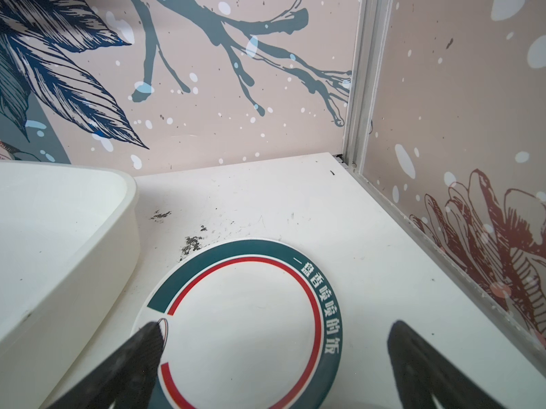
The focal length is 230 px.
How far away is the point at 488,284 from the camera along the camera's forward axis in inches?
10.85

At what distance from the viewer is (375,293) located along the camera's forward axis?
0.778ft

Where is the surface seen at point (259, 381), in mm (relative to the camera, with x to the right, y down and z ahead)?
(-10, 130, 182)

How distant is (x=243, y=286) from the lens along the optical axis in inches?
9.90

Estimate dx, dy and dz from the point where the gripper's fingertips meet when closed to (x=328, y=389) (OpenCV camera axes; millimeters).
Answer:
(39, 75, 70)

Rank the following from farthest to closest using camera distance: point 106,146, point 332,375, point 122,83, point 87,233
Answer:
1. point 106,146
2. point 122,83
3. point 87,233
4. point 332,375

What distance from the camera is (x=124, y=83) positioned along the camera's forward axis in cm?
39.6

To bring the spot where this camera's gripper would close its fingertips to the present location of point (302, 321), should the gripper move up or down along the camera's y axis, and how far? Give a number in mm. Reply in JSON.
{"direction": "down", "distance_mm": 54}

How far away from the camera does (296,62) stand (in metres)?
0.422

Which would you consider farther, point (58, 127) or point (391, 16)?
point (58, 127)

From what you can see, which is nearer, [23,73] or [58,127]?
[23,73]

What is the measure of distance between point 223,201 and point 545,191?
371mm

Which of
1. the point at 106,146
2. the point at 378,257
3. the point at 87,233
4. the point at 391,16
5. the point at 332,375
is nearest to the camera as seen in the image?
the point at 332,375

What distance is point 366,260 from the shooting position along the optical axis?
271 mm

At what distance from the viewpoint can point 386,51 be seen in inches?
14.99

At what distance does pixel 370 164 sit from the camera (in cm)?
48.3

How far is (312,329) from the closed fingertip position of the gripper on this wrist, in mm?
136

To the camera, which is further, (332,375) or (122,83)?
(122,83)

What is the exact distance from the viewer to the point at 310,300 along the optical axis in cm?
22.8

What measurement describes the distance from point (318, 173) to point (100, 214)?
1.136 ft

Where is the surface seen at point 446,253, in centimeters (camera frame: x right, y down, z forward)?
(24.9, 6.6, 32.8)

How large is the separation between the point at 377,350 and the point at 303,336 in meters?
0.063

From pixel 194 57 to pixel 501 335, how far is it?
20.40 inches

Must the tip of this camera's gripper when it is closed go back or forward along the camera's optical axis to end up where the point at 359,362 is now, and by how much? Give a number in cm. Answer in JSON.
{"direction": "forward", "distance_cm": 9.5}

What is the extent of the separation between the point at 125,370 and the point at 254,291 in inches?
7.04

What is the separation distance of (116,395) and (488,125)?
1.161 feet

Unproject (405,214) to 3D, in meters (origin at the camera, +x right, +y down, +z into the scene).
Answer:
(0.232, 0.016, 0.399)
